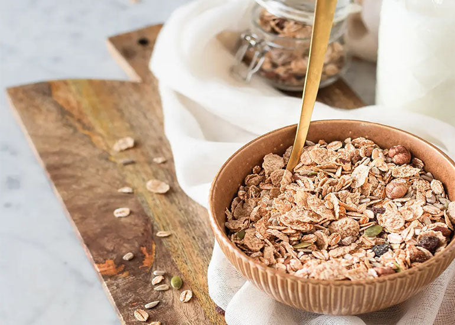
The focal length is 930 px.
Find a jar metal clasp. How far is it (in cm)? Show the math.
Location: (255, 59)
Edges: (241, 79), (256, 35)
Apparent size = sqrt((256 - 241)^2 + (79 - 35)^2) = 46 px
Physical size ≈ 3.4 cm
Depth = focal length * physical size / apparent size = 930 * 3.4 / 46 = 68.7 cm
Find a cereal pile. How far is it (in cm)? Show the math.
Location: (341, 212)
Edges: (227, 214), (454, 208)
Apparent size = sqrt((454 - 227)^2 + (214 - 208)^2) = 227 px
Physical size ≈ 12.5 cm
Depth = focal length * physical size / apparent size = 930 * 12.5 / 227 = 51.2 cm
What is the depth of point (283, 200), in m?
0.526
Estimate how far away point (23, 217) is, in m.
0.648
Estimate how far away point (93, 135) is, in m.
0.670
